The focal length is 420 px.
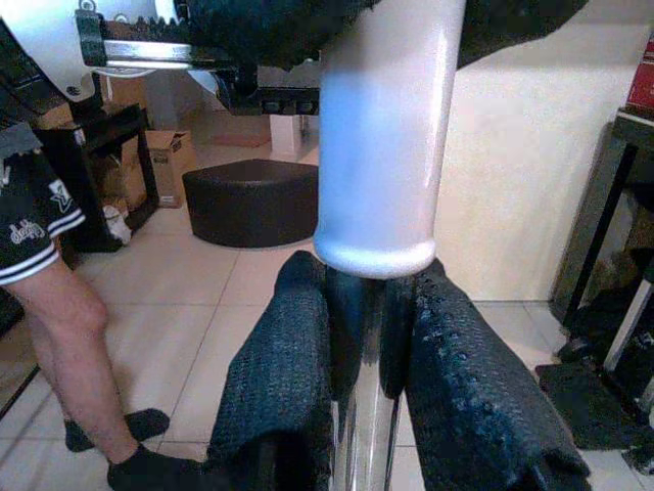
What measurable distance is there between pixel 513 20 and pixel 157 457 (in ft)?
3.540

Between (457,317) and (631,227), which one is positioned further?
(631,227)

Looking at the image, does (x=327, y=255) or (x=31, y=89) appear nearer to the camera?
(x=327, y=255)

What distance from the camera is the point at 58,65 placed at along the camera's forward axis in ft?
0.614

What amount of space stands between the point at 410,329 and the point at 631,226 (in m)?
1.295

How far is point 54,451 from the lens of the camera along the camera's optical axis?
984mm

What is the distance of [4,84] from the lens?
0.612ft

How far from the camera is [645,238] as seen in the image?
1059 millimetres

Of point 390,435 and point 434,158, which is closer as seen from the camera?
point 434,158

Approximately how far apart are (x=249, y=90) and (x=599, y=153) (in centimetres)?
124.9

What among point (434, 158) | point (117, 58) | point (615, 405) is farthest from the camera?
point (615, 405)

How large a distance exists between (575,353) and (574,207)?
0.405 metres

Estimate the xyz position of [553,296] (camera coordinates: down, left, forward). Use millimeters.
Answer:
(174, -704, 1272)

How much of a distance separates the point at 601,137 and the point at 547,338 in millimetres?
565

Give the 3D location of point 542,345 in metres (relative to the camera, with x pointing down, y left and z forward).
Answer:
(0.294, -0.603, 1.146)

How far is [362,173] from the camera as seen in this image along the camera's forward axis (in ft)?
0.217

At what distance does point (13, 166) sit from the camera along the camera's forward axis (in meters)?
0.663

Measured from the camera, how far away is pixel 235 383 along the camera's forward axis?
61 mm

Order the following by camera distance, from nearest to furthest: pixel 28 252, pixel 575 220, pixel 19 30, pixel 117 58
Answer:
pixel 117 58
pixel 19 30
pixel 28 252
pixel 575 220

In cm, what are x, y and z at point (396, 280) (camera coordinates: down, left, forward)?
(0.7, -1.2, 7.2)

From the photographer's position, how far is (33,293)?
0.699 metres

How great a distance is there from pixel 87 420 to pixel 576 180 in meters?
1.319

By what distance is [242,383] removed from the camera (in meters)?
0.060
